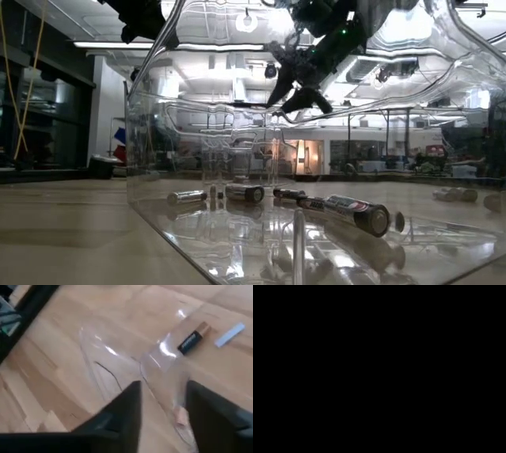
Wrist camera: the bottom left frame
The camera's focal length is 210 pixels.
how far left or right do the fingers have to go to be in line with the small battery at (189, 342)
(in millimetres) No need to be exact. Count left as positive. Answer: -44
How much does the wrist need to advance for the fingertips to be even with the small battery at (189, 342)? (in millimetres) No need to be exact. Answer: 160
